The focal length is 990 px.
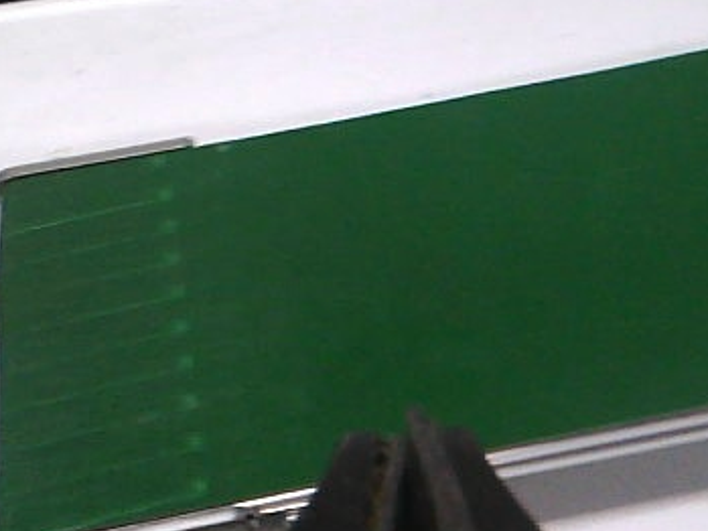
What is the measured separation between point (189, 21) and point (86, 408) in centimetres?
26.7

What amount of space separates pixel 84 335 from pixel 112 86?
200 mm

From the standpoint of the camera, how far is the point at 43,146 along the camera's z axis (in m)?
0.492

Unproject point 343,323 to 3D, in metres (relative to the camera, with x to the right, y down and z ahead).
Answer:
(-0.003, 0.020, 0.343)

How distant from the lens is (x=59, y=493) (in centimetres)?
31.6

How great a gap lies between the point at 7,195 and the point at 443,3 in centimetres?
25.2

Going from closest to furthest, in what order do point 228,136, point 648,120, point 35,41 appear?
point 648,120, point 228,136, point 35,41

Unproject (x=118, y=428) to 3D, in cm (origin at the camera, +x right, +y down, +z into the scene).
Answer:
(-7.6, 5.3, 32.8)

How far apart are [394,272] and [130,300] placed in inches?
3.69

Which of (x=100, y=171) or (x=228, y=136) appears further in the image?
(x=228, y=136)

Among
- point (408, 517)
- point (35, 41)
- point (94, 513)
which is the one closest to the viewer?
point (408, 517)

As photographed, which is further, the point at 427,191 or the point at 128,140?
the point at 128,140

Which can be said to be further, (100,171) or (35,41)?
(35,41)

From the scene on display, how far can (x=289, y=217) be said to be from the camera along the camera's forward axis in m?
0.370

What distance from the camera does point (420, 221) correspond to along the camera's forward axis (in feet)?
1.192

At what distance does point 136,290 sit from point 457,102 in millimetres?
144

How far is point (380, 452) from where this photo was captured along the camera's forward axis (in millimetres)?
113

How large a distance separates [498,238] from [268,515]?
0.414 ft

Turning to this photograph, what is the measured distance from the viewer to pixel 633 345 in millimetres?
326

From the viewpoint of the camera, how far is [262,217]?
37.1 cm

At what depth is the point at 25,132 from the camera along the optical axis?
1.637 feet

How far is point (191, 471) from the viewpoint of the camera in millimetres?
317

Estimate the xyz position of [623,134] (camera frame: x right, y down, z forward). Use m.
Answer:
(0.103, -0.050, 0.377)
